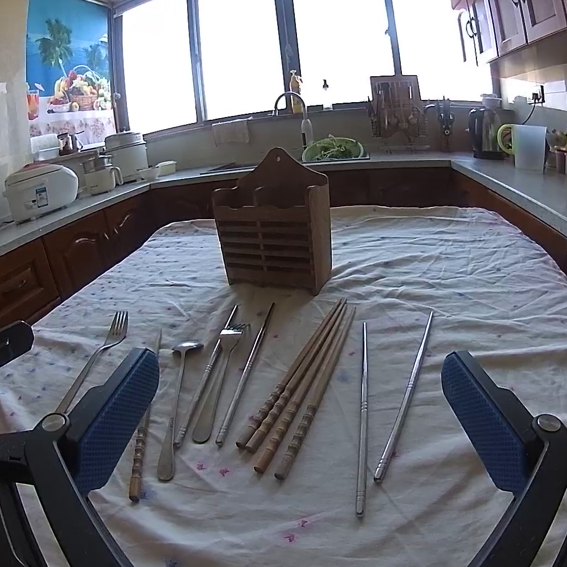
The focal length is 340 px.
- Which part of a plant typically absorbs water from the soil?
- The roots
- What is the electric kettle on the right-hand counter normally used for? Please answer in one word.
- Boiling
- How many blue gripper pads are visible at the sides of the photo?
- There are two blue gripper pads.
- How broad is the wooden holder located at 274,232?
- 159 millimetres
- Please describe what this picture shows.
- A gripper faces a cloth-covered table in a kitchen, where assorted utensils lie in front of a slatted wooden holder.
